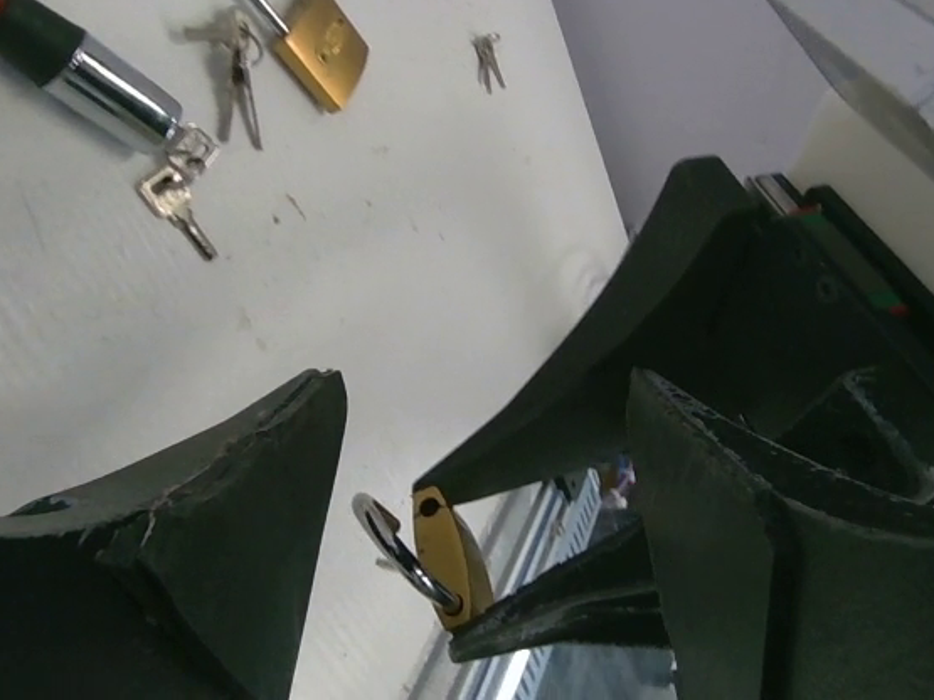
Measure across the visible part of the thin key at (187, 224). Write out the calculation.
True size ≈ 4.0 cm
Edge pixels: (153, 173), (211, 260)
Size in pixels = sqrt((211 - 153)^2 + (260 - 173)^2) = 105 px
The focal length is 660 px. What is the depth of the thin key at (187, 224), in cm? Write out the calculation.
Depth = focal length * true size / size in pixels = 660 * 4.0 / 105 = 25.1 cm
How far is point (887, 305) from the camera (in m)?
0.121
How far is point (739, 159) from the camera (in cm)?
74.5
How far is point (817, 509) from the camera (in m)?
0.072
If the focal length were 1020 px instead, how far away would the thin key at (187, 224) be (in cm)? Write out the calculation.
Depth = focal length * true size / size in pixels = 1020 * 4.0 / 105 = 38.9 cm
